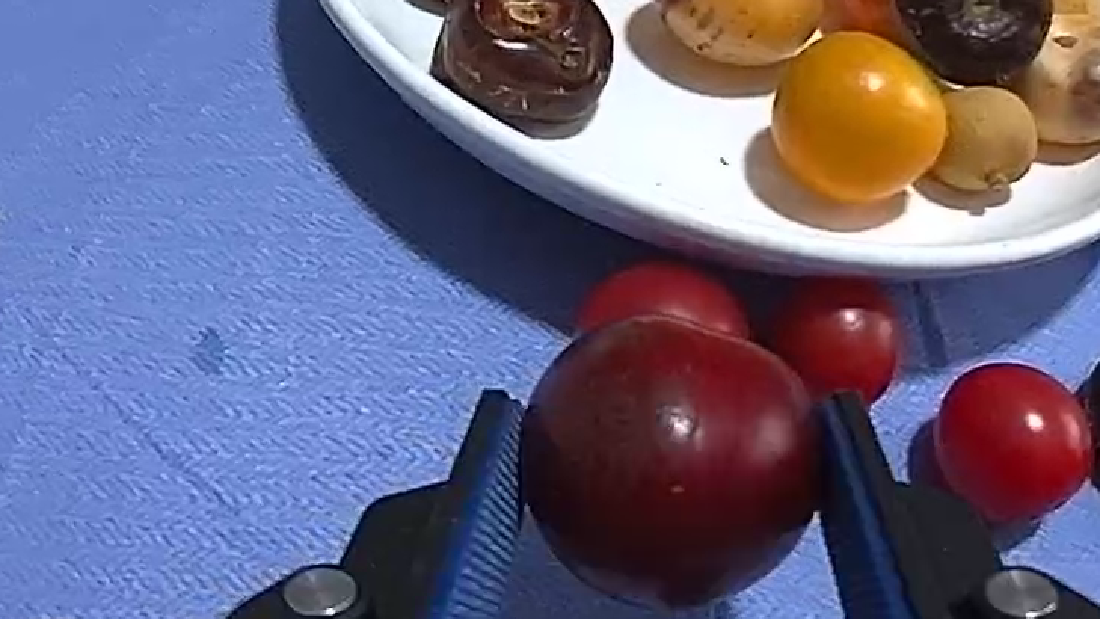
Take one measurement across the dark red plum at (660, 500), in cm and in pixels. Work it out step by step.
Actual span ≈ 3.5 cm
Edges: (637, 599), (703, 326)
Span in pixels = √((703 − 637)² + (599 − 326)²) = 281 px
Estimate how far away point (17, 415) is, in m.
0.145
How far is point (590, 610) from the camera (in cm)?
14.7
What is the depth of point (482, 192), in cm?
20.7
